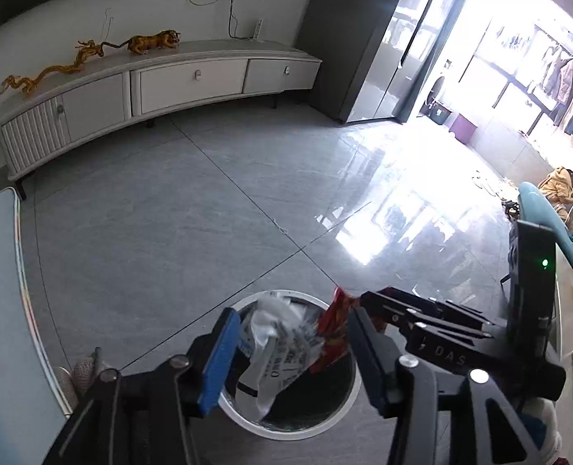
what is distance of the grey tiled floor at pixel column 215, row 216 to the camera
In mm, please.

Roughly 824 mm.

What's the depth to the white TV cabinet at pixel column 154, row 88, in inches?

Roughly 33.4 in.

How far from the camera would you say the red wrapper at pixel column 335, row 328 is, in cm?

Roughly 22.2 cm.

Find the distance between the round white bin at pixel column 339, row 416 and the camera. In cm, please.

Roughly 29.8 cm.

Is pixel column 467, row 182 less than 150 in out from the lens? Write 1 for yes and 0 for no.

1

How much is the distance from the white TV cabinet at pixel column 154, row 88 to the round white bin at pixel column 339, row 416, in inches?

Roughly 48.7 in.

